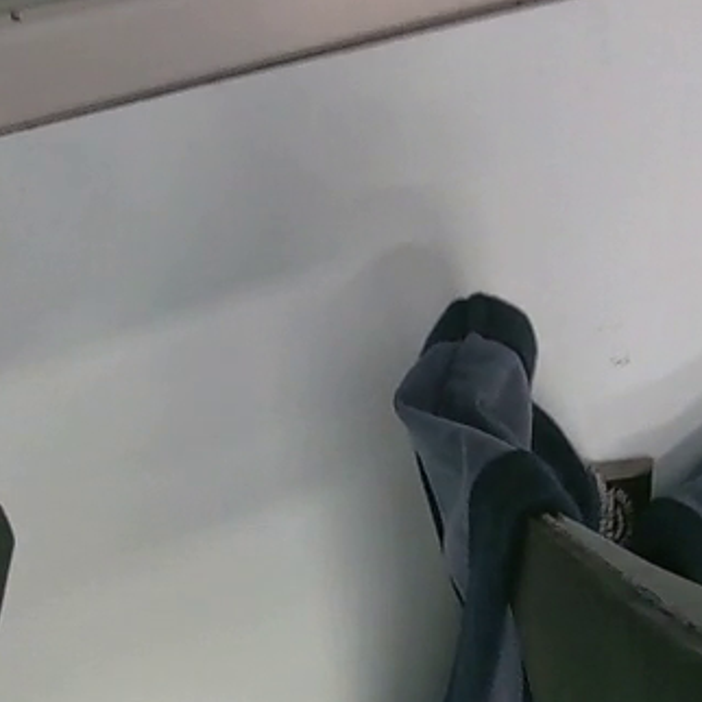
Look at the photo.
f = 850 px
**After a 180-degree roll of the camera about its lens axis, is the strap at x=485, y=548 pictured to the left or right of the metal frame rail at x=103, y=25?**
left

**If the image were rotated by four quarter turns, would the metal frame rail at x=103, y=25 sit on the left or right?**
left

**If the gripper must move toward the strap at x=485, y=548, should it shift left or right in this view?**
right

